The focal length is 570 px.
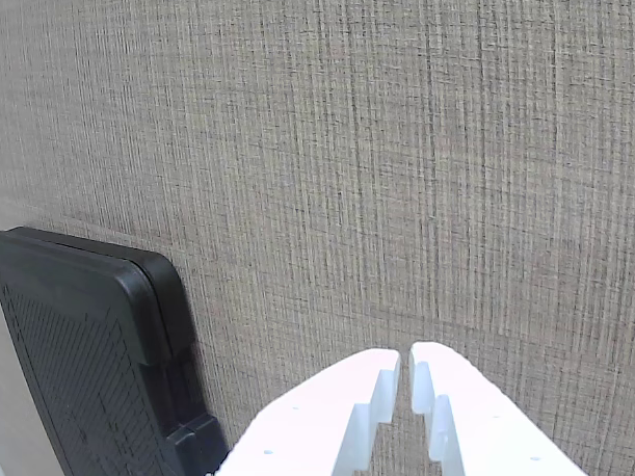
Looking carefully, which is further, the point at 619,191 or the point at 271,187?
the point at 271,187

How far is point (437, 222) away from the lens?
0.351 feet

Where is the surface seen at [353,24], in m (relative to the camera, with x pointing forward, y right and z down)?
(0.102, 0.006, -0.041)

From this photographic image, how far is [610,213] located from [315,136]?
6.0 centimetres

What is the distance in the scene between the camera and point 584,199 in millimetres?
88

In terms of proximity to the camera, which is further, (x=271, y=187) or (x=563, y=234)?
(x=271, y=187)

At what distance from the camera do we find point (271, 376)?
0.15 metres

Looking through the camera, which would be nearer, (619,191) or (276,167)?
(619,191)

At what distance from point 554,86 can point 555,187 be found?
0.058 feet

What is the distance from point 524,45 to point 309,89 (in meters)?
0.04

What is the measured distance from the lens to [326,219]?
121 millimetres

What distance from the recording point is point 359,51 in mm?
104

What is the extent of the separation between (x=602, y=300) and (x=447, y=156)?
1.55 inches

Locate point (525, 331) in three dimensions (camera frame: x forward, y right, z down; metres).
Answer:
(0.103, 0.040, 0.018)

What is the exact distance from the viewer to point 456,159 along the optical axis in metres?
0.10

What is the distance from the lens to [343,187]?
116 millimetres

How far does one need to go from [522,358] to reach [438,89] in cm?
5.5

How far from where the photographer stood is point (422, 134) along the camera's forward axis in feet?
0.34

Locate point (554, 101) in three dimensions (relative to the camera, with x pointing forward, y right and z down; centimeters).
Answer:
(8.5, 3.9, -2.3)

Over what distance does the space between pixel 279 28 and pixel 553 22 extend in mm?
57

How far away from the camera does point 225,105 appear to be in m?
0.13
